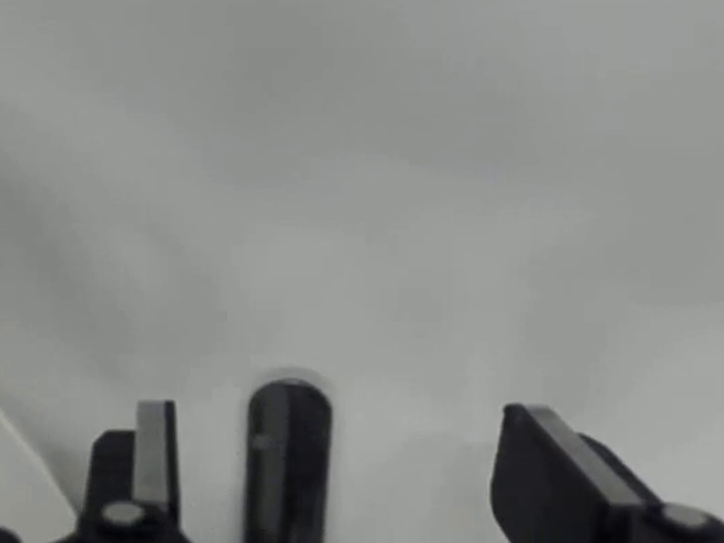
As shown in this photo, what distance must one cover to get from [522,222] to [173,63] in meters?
0.07

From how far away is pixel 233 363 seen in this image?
0.18 m

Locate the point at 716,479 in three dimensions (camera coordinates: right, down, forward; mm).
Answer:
(62, 38, 185)

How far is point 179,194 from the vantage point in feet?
0.58

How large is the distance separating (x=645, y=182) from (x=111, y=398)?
0.10 m

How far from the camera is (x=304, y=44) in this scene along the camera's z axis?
17.9 centimetres

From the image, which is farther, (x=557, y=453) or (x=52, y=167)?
(x=52, y=167)

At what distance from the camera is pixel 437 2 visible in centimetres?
18.1

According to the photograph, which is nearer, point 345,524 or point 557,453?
point 557,453

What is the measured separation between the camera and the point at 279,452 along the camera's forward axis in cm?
17.8

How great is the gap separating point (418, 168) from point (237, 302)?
41 millimetres

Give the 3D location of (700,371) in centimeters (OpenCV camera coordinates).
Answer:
(5.9, 1.9, 18.5)

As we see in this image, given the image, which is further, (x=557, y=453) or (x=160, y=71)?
(x=160, y=71)

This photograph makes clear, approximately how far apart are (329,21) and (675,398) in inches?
3.67

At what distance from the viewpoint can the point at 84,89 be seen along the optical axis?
17.6 cm

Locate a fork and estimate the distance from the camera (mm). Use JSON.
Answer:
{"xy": [286, 468], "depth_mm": 178}

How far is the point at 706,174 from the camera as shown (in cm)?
18.5

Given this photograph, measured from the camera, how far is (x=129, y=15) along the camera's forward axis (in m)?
0.18
